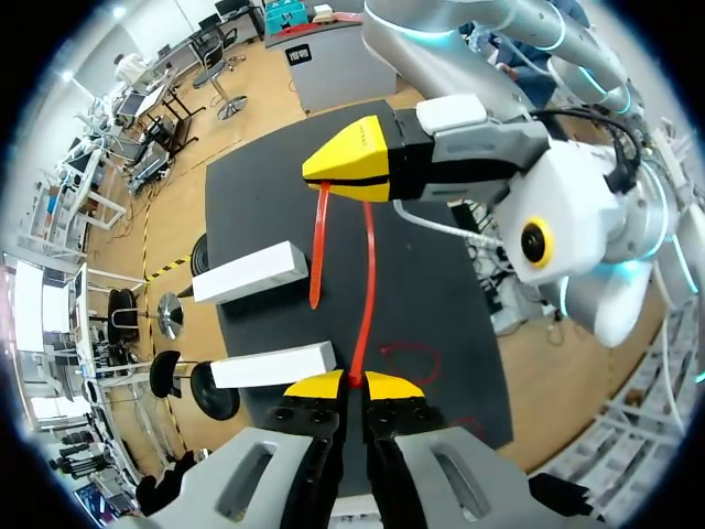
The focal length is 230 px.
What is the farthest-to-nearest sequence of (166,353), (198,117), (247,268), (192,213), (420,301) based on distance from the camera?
(198,117) > (192,213) > (166,353) > (420,301) > (247,268)

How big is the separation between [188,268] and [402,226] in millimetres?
1666

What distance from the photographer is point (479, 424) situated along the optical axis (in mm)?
464

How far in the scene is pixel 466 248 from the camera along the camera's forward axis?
0.55m

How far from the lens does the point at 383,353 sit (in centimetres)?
52.1

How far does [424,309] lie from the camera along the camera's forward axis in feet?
1.75

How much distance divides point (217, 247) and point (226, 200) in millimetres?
156

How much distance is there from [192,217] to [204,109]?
1.61 metres

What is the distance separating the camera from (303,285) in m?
0.56

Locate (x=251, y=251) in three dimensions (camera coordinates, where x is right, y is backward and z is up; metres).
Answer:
(-0.288, -0.587, 0.056)

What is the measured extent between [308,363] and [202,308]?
1434 millimetres

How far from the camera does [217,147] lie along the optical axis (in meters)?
1.64

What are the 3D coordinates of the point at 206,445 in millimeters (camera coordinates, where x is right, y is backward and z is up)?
(-1244, -1203, -1424)

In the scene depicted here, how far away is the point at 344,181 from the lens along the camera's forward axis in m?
0.12

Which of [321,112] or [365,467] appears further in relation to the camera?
[321,112]

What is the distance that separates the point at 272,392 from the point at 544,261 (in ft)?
2.02

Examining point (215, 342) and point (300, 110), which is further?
point (300, 110)

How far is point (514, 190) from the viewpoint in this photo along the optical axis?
0.11m

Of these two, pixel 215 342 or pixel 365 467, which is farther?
pixel 215 342

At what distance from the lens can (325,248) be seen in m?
0.57

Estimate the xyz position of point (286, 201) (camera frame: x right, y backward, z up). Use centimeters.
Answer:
(-19.6, -60.4, 19.8)

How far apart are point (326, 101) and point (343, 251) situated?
1661 millimetres

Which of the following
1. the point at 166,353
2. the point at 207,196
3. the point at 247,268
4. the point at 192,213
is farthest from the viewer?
the point at 192,213
